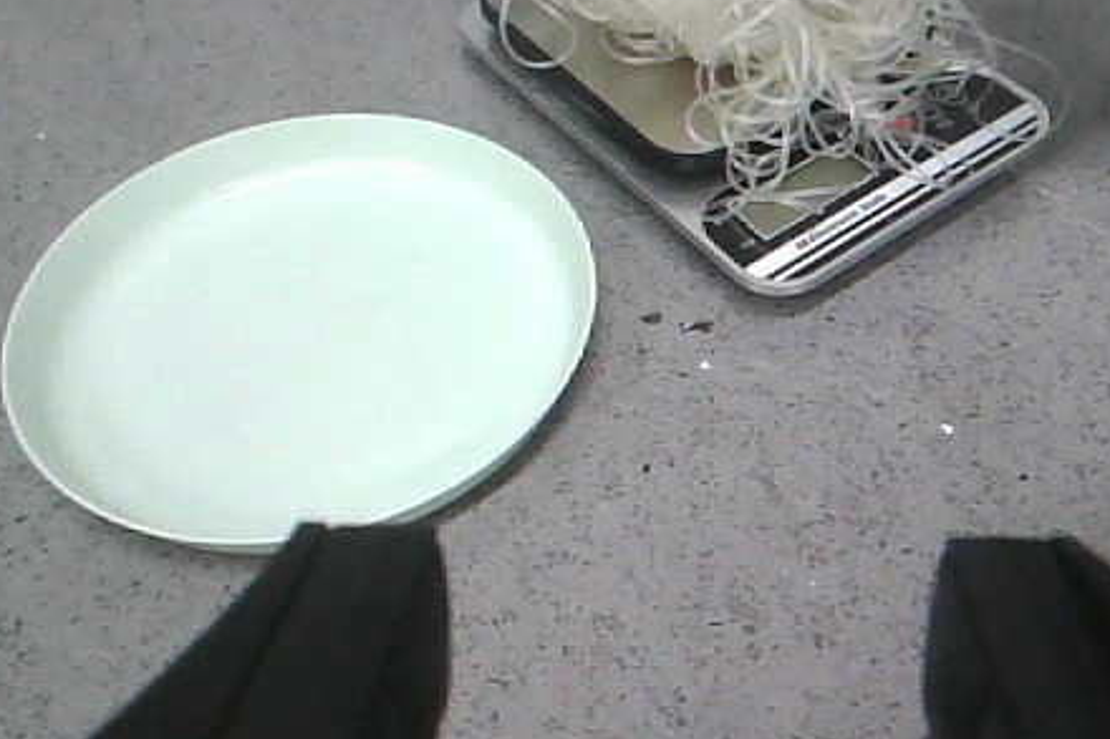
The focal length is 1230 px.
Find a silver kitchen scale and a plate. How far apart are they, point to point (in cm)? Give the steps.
Silver kitchen scale: pixel (780, 238), depth ≈ 41.7 cm
Plate: pixel (321, 319), depth ≈ 41.4 cm
Difference in the image plane ≈ 15.6 cm
Depth difference = 41.7 - 41.4 = 0.3 cm
Total distance = sqrt(difference in the image plane^2 + depth difference^2) = sqrt(15.6^2 + 0.3^2) = 15.6 cm
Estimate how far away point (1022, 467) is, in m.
0.380
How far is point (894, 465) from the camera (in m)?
0.380
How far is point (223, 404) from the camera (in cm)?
39.0
